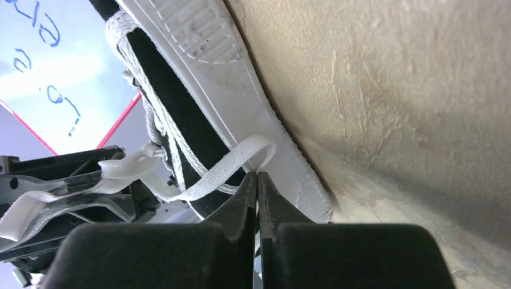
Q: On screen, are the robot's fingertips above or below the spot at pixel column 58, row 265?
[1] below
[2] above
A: 2
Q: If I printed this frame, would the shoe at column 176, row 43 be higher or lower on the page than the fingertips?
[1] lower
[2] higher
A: 2
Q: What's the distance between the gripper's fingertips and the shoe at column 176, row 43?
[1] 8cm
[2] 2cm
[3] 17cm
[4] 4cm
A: 1
